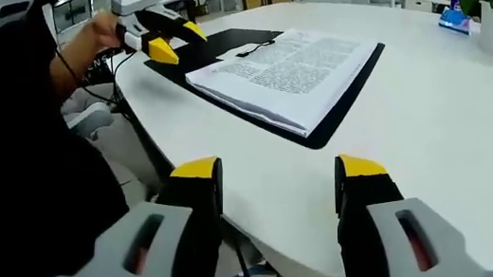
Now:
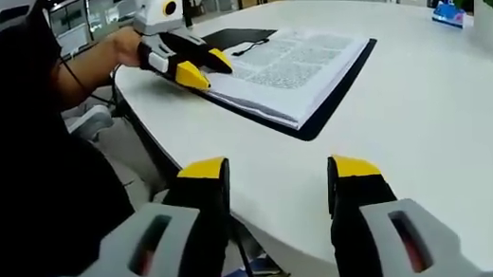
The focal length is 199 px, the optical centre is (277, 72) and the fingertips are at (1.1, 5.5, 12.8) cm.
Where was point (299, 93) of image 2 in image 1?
[306, 98]
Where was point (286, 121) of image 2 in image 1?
[294, 128]
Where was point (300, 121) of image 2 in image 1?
[308, 129]
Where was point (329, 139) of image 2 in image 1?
[336, 144]
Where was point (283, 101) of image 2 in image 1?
[290, 106]
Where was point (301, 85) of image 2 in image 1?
[309, 90]
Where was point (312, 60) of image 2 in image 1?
[319, 63]
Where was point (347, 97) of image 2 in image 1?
[356, 103]
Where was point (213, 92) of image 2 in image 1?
[216, 93]
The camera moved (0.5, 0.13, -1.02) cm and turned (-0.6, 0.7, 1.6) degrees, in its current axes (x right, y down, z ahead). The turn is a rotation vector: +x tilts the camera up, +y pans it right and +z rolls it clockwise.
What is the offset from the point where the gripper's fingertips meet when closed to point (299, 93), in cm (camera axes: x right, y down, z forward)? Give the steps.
In image 1: (306, 98)
Lens distortion: small
Without the rotation = (306, 98) rotated by (0.6, -0.7, -1.6) degrees = (304, 95)
Parallax in x = 304 - 299 = 5 px, too small to triangulate
Depth ≈ 21.5 cm
Right of the camera = (x - centre x) × depth / focal length = (299 - 277) × 21.5 / 199 = 2.4 cm
Down from the camera = (y - centre y) × depth / focal length = (93 - 72) × 21.5 / 199 = 2.3 cm
Offset = (right, down, depth) - fingertips = (2.4, 2.3, 21.5) - (1.1, 5.5, 12.8) = (1.3, -3.2, 8.7) cm
Is that point where the fingertips would close? no
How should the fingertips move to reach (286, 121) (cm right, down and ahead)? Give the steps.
In image 1: (294, 128)
Lens distortion: small
Without the rotation = (294, 128) rotated by (0.6, -0.7, -1.6) degrees = (293, 125)
Parallax in x = 293 - 286 = 7 px, too small to triangulate
Depth ≈ 18.3 cm
Right of the camera = (x - centre x) × depth / focal length = (286 - 277) × 18.3 / 199 = 0.8 cm
Down from the camera = (y - centre y) × depth / focal length = (121 - 72) × 18.3 / 199 = 4.5 cm
Offset = (right, down, depth) - fingertips = (0.8, 4.5, 18.3) - (1.1, 5.5, 12.8) = (-0.3, -1.0, 5.5) cm
Is that point where the fingertips would close? no
